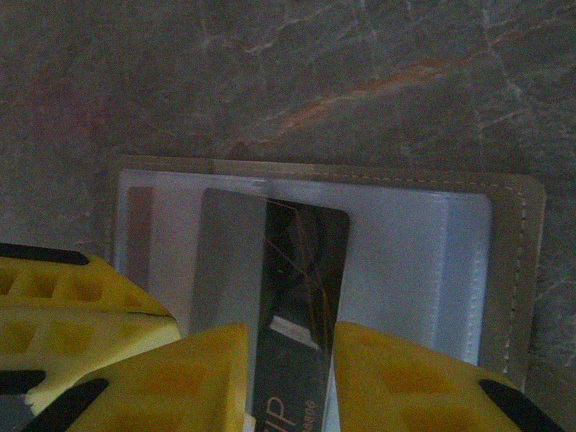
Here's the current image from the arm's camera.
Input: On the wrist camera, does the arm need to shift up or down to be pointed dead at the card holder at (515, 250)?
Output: Up.
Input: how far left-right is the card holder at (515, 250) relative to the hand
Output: Right 2.1 in.
